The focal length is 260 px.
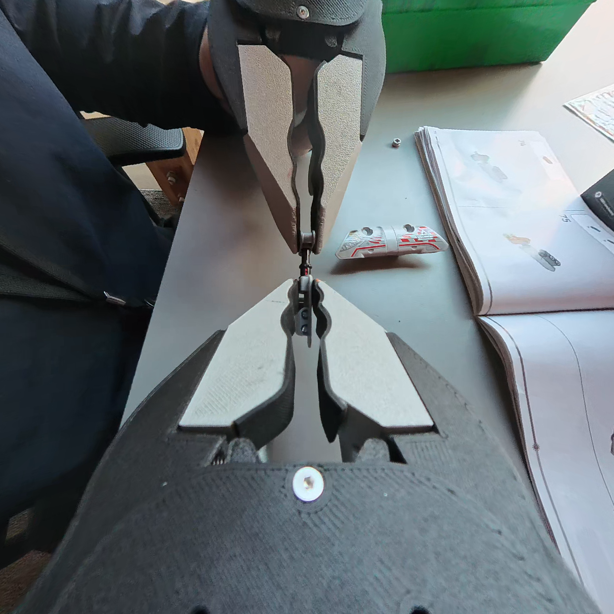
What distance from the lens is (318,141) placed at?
141mm

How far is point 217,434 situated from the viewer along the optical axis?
6.3cm

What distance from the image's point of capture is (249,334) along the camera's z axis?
9.4 centimetres

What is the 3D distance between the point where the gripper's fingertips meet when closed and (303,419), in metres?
0.082

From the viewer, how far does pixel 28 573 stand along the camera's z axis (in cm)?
65.2

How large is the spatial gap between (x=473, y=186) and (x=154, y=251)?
30.7cm

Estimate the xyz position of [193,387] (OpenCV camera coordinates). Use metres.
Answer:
(-0.032, 0.023, 0.073)

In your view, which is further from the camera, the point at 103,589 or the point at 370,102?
the point at 370,102

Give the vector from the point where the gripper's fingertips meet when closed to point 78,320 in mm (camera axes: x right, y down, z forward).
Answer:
(-157, 24, 25)

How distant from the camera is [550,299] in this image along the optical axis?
179mm

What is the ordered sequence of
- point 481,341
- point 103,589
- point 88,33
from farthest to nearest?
point 88,33
point 481,341
point 103,589

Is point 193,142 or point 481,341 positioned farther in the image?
point 193,142

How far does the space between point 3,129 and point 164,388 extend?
0.634 feet

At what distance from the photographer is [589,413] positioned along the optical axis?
0.153 m

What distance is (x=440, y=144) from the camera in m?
0.240

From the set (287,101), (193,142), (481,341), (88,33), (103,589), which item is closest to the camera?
(103,589)

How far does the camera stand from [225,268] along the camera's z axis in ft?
0.639

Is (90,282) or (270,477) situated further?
(90,282)

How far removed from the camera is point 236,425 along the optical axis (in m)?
0.064

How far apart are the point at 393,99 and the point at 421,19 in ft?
0.220

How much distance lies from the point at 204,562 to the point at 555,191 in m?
0.334

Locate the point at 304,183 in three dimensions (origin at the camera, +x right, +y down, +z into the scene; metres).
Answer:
(-0.002, -0.110, 0.230)

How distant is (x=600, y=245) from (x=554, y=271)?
52 mm

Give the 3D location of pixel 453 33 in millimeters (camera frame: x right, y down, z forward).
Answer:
(153, -286, 269)

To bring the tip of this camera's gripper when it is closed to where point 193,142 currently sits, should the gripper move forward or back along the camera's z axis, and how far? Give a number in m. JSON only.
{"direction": "forward", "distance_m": 0.835}

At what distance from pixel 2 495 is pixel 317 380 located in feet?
0.619

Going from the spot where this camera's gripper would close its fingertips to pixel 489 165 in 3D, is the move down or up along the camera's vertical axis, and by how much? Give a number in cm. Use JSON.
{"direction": "up", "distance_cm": 11.5}
